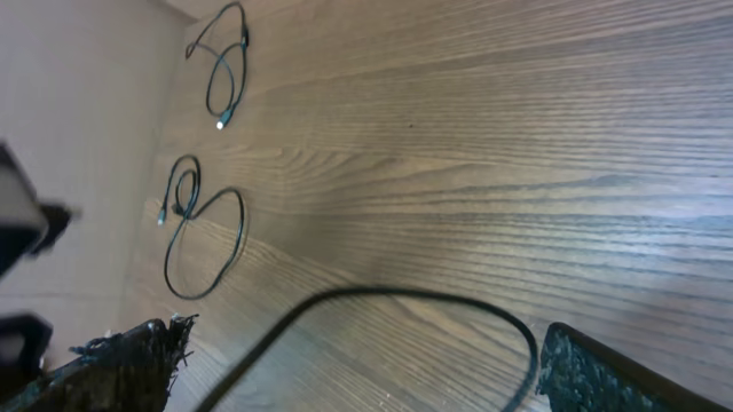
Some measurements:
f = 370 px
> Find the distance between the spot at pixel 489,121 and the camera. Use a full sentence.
The distance between the lens and the spot at pixel 489,121 is 29.2 cm.
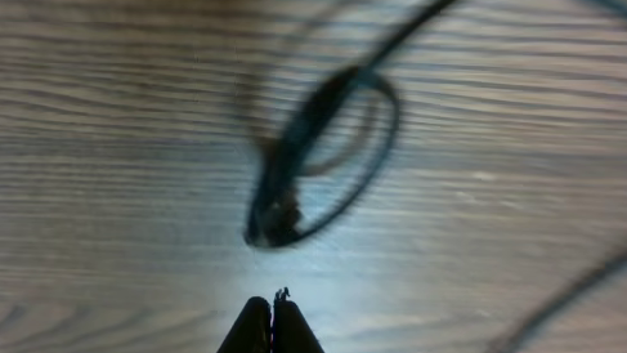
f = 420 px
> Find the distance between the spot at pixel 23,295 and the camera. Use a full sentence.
The distance between the lens and the spot at pixel 23,295 is 18.6 cm.
